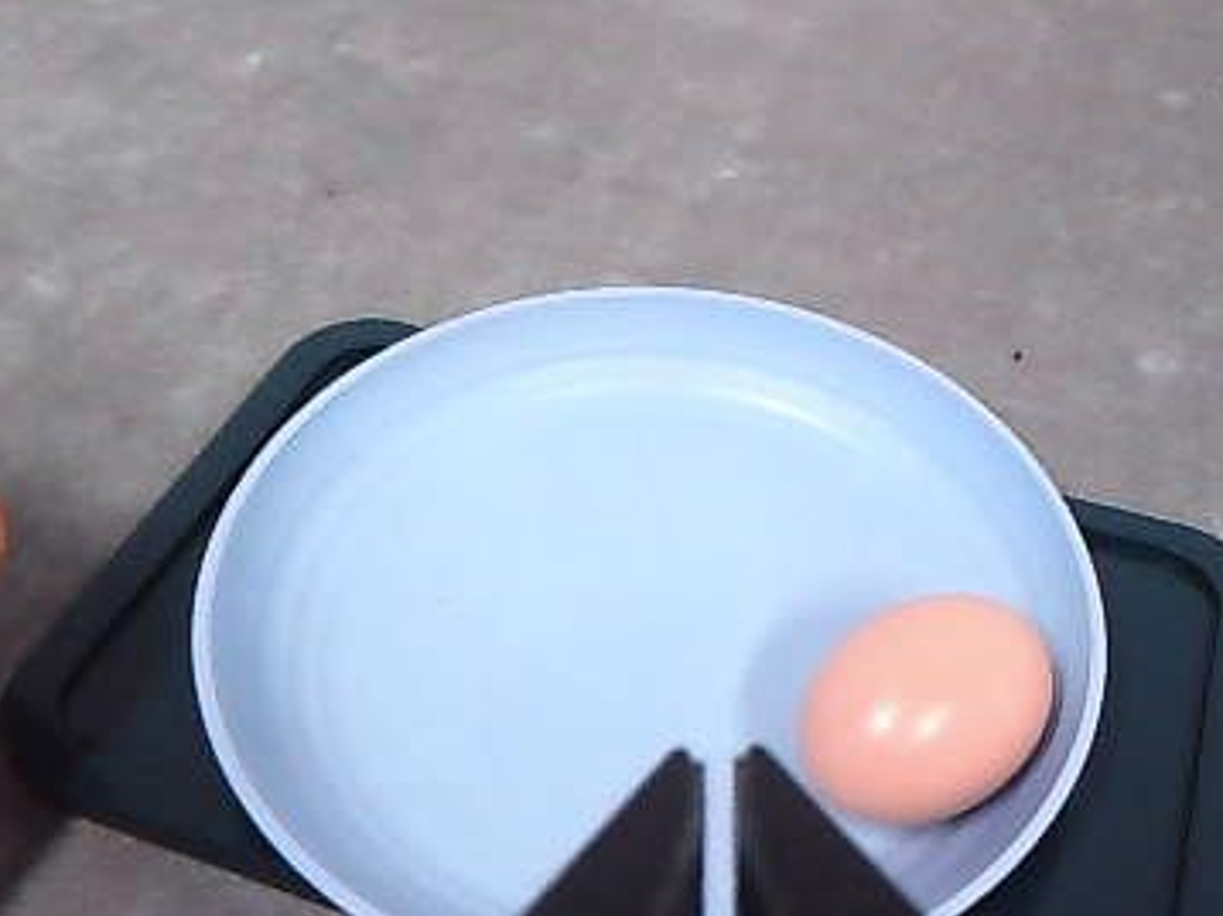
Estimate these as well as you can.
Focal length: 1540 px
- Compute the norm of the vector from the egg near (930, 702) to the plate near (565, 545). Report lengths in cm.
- Approximately 10.9 centimetres.
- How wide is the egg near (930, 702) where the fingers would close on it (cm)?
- Approximately 5.1 centimetres.
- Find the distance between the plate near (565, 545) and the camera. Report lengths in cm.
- Approximately 38.0 centimetres.
